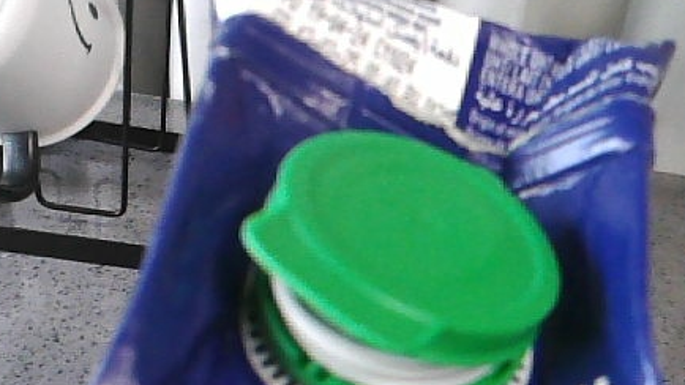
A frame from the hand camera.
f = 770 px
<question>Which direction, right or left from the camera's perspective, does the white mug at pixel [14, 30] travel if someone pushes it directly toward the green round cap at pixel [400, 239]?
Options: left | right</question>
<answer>right</answer>
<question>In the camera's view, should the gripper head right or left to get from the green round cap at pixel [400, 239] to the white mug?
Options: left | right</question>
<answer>left</answer>
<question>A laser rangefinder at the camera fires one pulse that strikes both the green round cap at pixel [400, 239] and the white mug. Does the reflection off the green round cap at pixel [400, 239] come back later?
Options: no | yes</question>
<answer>no</answer>
